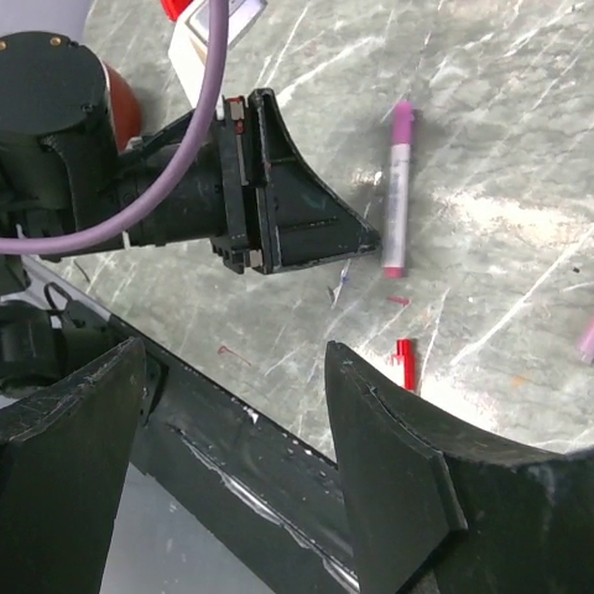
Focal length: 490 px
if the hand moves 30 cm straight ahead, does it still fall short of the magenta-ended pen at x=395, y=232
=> no
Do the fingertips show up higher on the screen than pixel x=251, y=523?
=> yes
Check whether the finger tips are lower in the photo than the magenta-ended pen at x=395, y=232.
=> yes
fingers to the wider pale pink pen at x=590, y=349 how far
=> 22 cm
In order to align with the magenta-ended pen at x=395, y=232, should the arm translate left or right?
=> right
